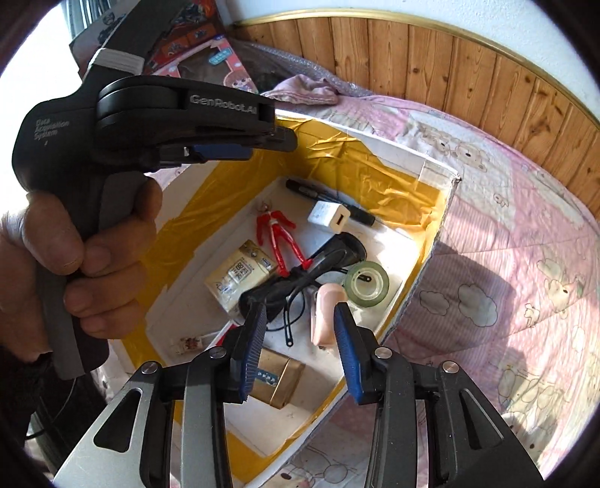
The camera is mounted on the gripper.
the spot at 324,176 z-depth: 0.283 meters.
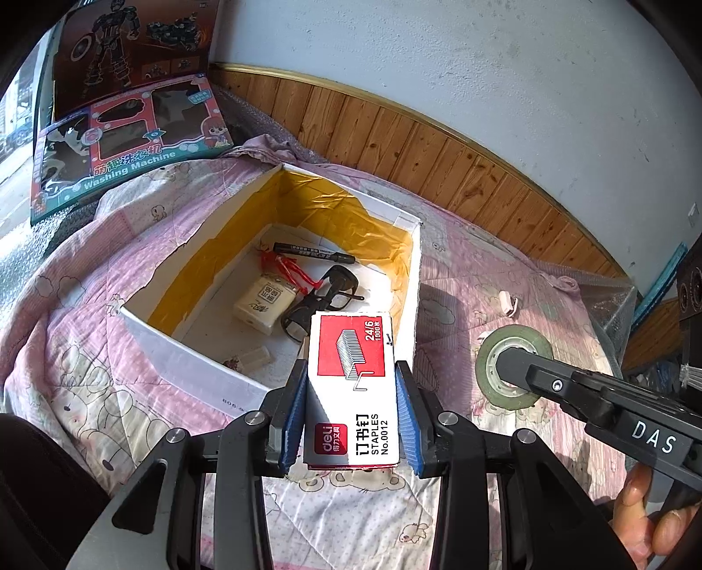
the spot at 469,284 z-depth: 0.534 meters.
